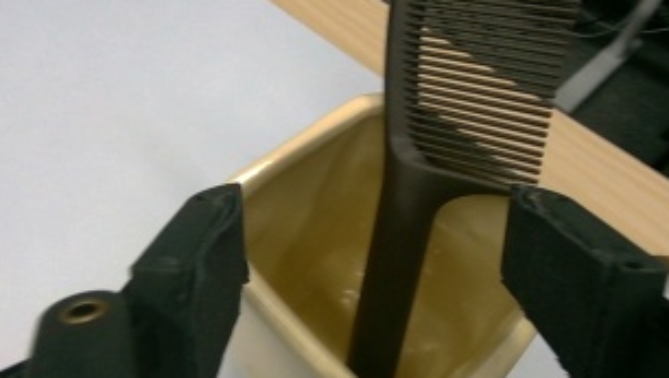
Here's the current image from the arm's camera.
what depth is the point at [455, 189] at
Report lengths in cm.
11.8 cm.

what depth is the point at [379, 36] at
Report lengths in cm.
36.0 cm.

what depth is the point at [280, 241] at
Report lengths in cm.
16.6 cm.

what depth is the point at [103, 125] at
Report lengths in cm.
27.3 cm.

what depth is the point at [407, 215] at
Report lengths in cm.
12.6 cm.

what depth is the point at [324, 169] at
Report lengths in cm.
15.6 cm.

